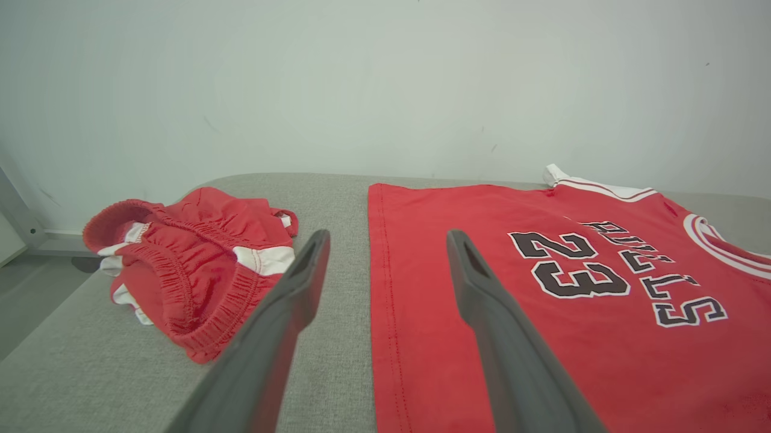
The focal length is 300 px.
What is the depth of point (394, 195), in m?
0.362
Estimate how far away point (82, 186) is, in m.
0.633
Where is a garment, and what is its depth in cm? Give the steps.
Location: (196, 253)
Edge pixels: (135, 312), (228, 194)
Apparent size = √((228 - 135)² + (312 - 194)²) = 150 px
Physical size ≈ 12.1 cm
Distance = focal length · physical size / apparent size = 300 · 12.1 / 150 = 24.2 cm
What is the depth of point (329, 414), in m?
0.166
